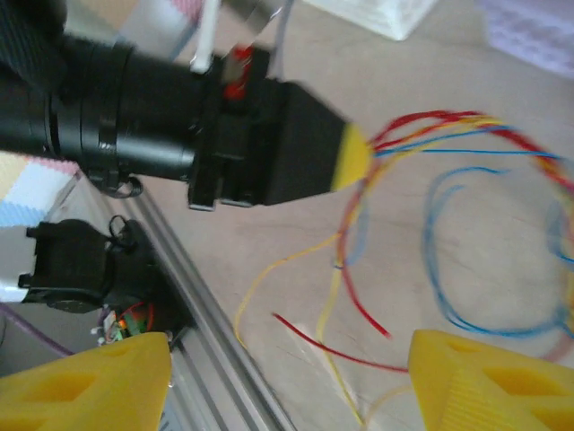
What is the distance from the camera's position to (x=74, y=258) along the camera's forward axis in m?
0.34

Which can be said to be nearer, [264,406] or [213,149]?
[213,149]

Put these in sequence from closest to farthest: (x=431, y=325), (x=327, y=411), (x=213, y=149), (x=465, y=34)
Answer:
(x=213, y=149) → (x=431, y=325) → (x=327, y=411) → (x=465, y=34)

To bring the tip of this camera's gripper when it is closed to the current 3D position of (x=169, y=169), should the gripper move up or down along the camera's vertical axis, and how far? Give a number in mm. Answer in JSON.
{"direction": "up", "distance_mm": 56}

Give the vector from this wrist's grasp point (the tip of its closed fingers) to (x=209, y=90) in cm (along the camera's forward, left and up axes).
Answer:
(3.8, 2.9, 8.2)

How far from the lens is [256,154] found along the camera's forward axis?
166 mm

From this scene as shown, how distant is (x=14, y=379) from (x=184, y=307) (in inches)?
13.97

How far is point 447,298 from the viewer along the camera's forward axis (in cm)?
27.4

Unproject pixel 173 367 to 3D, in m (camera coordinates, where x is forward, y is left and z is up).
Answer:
(0.398, 0.124, -0.171)

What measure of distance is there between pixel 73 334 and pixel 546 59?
2.090 ft

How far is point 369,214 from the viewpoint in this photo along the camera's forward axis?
0.33 metres

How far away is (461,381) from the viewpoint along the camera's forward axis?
68 millimetres

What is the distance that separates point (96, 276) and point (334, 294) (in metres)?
0.24

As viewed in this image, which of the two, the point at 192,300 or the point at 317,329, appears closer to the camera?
the point at 317,329

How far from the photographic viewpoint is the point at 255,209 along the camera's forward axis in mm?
399

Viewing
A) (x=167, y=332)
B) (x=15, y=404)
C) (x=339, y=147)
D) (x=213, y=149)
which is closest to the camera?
(x=15, y=404)

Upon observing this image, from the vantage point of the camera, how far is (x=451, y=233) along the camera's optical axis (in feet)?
0.94

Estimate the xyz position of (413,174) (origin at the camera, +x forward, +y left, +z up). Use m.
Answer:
(0.315, -0.117, 0.038)

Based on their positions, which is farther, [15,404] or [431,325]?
[431,325]

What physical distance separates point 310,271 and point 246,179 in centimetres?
19.3

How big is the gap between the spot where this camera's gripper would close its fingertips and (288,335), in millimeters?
256

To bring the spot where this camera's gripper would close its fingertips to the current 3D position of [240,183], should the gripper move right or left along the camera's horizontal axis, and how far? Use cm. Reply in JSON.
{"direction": "left", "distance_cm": 2.1}

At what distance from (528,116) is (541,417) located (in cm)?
29.2

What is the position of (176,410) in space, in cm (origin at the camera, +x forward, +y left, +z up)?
(37.8, 11.5, -21.0)

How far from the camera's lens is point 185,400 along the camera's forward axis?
376 millimetres

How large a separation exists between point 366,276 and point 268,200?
0.581 ft

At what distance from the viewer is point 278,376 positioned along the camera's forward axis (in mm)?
330
